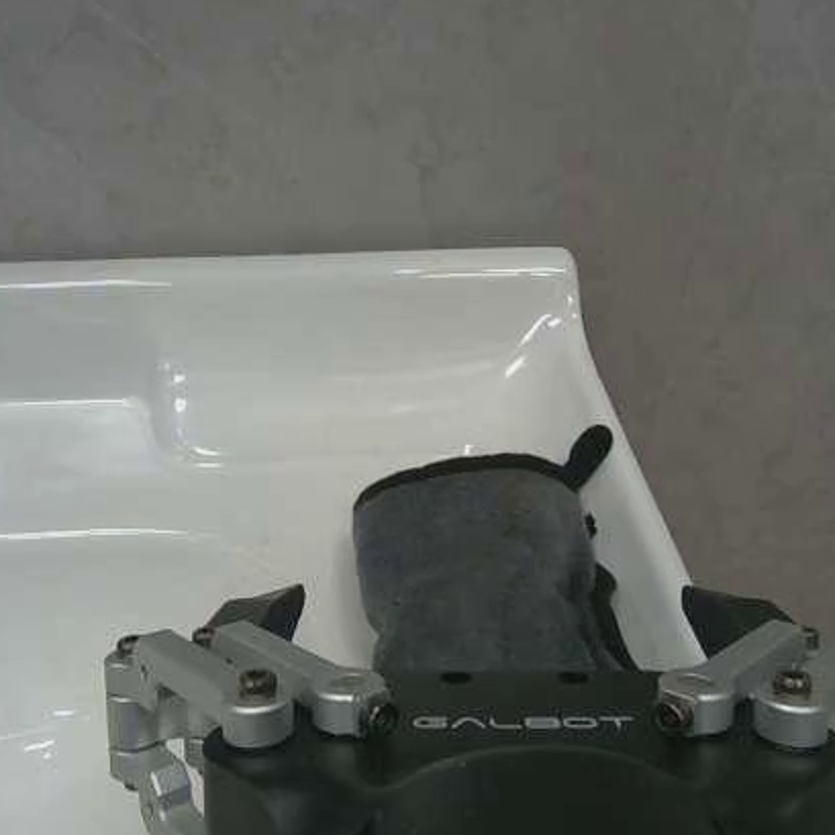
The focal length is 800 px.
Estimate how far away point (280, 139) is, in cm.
38.6
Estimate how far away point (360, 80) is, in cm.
37.5
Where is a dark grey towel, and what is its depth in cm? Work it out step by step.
Pixel: (476, 578)
Edge pixels: (357, 573), (595, 550)
Span in the image = √((595 - 357)² + (573 - 550)²) = 239 px
Real span ≈ 8.9 cm
Distance = focal length × real span / span in the image = 800 × 8.9 / 239 = 29.8 cm
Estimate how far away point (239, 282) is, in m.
0.400
